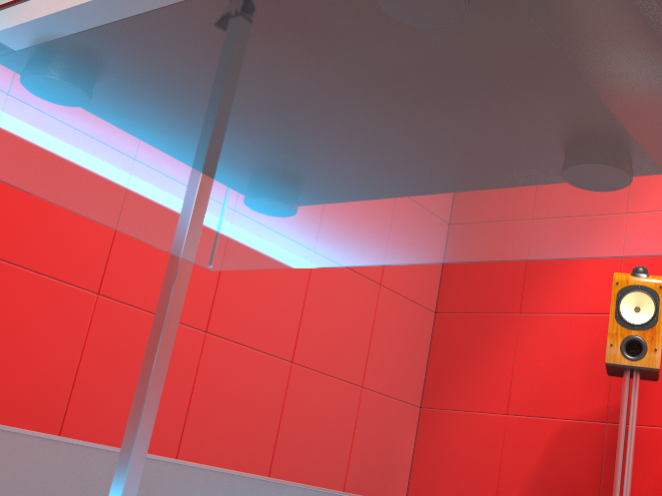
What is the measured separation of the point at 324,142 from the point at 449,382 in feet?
12.6

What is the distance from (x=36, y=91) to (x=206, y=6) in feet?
0.79

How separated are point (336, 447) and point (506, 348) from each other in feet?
3.19

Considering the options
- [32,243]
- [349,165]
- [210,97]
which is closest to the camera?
[210,97]

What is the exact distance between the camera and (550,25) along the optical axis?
0.48 meters

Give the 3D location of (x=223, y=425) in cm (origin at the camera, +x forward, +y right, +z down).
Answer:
(346, -41, 68)

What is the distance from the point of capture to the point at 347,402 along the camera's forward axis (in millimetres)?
4043

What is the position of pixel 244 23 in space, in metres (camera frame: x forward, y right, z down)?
(0.55, -0.05, -0.14)

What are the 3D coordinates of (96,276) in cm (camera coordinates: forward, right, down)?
(305, -79, 10)

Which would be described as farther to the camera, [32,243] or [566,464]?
[566,464]

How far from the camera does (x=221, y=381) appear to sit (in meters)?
3.46

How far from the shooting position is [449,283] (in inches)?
182

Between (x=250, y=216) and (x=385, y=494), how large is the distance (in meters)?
3.53

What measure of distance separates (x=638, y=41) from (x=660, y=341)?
304cm

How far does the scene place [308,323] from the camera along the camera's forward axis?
386cm

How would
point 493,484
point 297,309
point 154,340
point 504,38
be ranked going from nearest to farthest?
point 504,38 < point 154,340 < point 297,309 < point 493,484

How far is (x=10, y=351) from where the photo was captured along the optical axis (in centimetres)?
281

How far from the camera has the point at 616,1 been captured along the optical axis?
1.48 feet

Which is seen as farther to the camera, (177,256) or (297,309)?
(297,309)

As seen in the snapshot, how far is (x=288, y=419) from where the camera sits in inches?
147

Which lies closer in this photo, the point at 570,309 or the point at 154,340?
the point at 154,340

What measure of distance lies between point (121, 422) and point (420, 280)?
74.5 inches

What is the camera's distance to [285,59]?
59 cm
